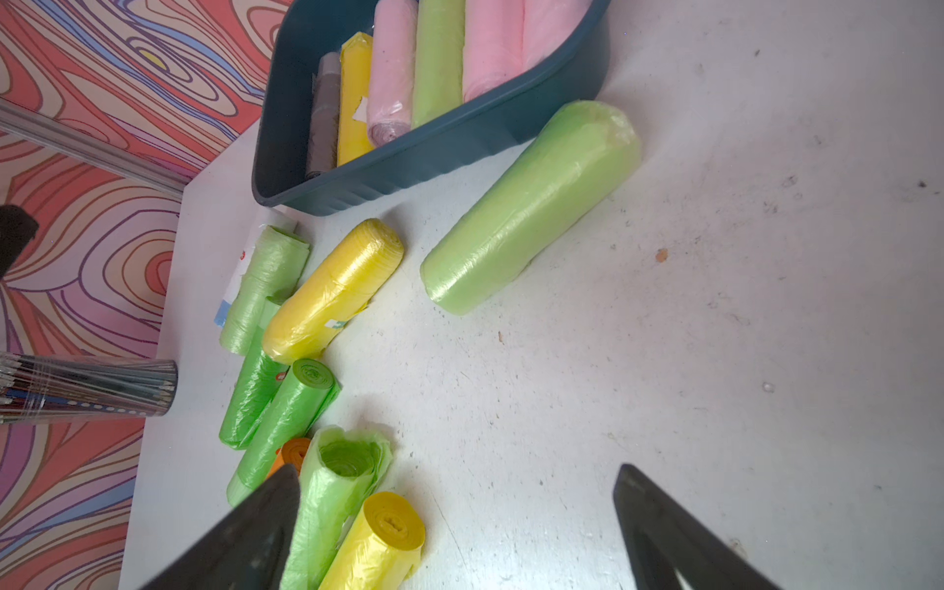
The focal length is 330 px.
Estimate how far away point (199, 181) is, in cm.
66.2
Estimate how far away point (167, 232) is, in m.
0.705
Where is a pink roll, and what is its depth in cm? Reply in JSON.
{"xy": [388, 91], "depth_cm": 28.4}
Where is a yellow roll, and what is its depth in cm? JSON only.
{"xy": [362, 263], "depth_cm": 28.1}
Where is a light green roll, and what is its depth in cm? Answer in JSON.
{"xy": [440, 23], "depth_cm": 27.3}
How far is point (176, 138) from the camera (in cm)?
63.4
